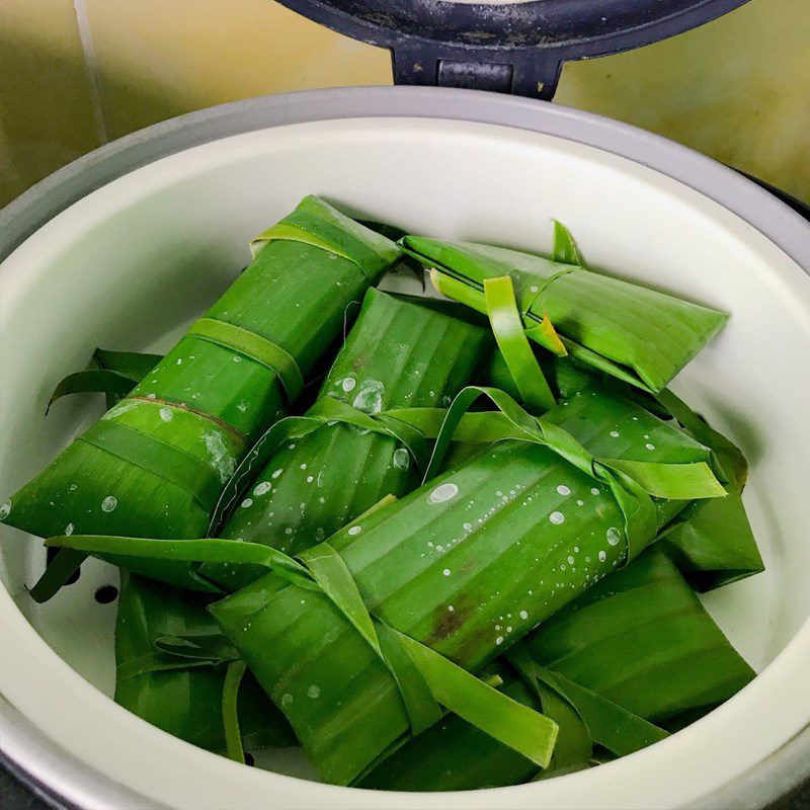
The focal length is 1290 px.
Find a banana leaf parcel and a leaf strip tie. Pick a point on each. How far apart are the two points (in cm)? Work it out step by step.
Banana leaf parcel: pixel (459, 566), depth ~ 35.4 cm
Leaf strip tie: pixel (353, 608), depth ~ 34.2 cm
Difference in the image plane ~ 3.0 cm
Depth difference = 35.4 - 34.2 = 1.2 cm
Straight-line distance = sqrt(difference in the image plane**2 + depth difference**2) = sqrt(3.0**2 + 1.2**2) = 3.2 cm
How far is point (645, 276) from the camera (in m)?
0.440
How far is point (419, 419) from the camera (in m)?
0.394
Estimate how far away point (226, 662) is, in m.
0.360
